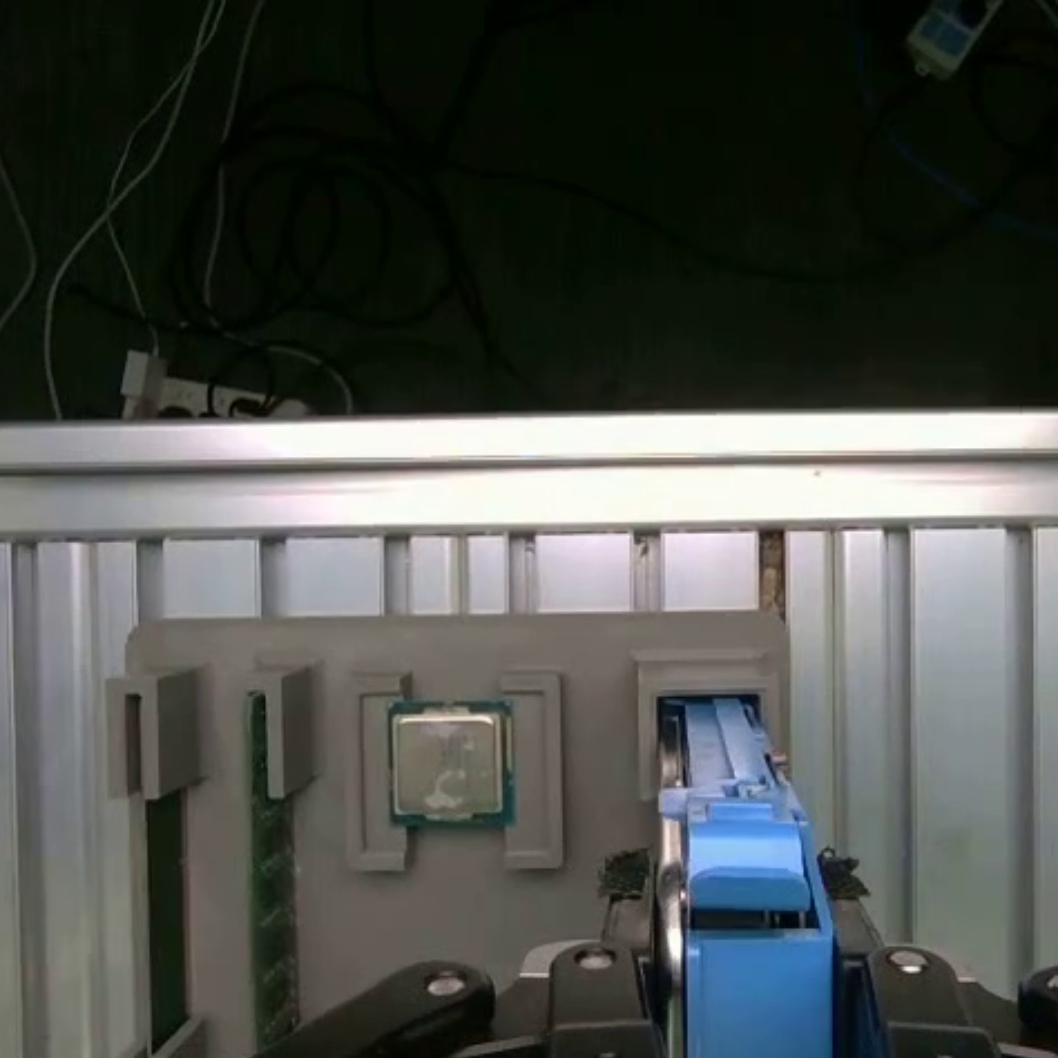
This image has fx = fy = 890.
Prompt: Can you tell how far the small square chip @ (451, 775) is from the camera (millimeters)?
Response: Depth: 260 millimeters.

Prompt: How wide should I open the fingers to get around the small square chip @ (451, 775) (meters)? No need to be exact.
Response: My estimate is 0.04 meters.

